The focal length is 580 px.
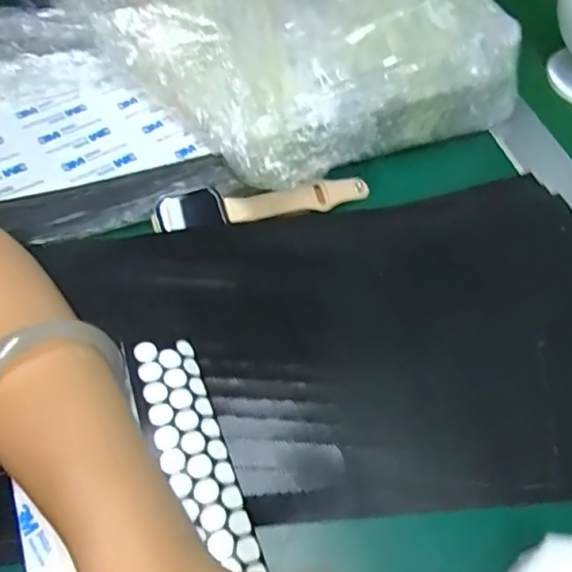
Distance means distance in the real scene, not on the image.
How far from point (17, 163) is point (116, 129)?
0.189ft

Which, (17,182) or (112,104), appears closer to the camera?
(17,182)

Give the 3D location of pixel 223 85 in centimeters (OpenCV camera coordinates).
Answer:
(-3.5, -11.4, 33.1)

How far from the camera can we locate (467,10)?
363 mm

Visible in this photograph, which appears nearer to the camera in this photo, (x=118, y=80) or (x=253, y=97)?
(x=253, y=97)

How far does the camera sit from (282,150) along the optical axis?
12.84 inches

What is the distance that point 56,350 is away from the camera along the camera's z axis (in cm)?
23.0

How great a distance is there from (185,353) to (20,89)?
0.21m

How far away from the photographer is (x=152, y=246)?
1.083 ft

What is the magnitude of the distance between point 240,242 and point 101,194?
0.269 feet

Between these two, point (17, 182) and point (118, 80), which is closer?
point (17, 182)

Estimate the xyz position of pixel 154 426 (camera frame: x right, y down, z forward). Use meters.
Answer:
(-0.056, 0.060, 0.249)

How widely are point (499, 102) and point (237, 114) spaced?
181 mm

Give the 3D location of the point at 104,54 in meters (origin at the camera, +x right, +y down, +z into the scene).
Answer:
(-0.109, -0.141, 0.359)

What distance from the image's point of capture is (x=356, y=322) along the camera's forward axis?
341mm

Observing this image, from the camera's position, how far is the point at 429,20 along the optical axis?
0.36 metres

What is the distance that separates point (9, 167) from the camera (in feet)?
1.07

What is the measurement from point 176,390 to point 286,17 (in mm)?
248

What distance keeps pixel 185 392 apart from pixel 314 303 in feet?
0.36

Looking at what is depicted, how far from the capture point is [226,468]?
0.25m

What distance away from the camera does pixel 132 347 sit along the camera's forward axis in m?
0.27
